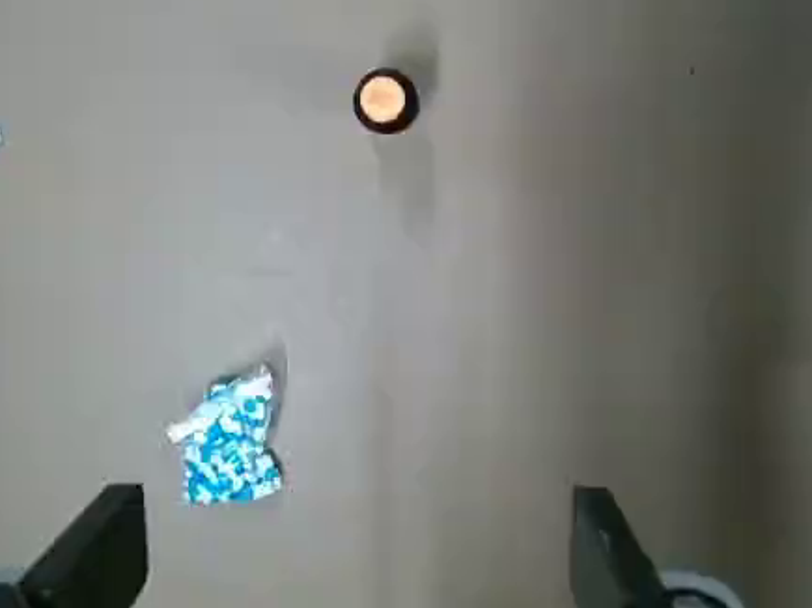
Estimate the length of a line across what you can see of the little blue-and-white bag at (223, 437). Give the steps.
Physical size ~ 10.5 cm
Opposite edges: (219, 379), (229, 500)
Size in pixels = sqrt((229 - 219)**2 + (500 - 379)**2) = 121 px
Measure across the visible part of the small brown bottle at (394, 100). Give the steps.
Physical size ~ 4.6 cm
Opposite edges: (353, 100), (419, 100)
Size in pixels = 419 - 353 = 66 px
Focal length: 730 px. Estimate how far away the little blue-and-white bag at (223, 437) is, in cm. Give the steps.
Depth = focal length * physical size / size in pixels = 730 * 10.5 / 121 = 63.3 cm
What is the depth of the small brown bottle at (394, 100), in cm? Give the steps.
Depth = focal length * physical size / size in pixels = 730 * 4.6 / 66 = 50.9 cm
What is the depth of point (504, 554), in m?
0.636
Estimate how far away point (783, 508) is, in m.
0.619
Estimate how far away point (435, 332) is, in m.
0.602
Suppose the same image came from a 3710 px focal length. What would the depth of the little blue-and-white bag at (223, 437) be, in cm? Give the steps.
Depth = focal length * physical size / size in pixels = 3710 * 10.5 / 121 = 321.9 cm
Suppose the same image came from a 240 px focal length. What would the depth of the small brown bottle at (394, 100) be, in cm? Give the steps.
Depth = focal length * physical size / size in pixels = 240 * 4.6 / 66 = 16.7 cm
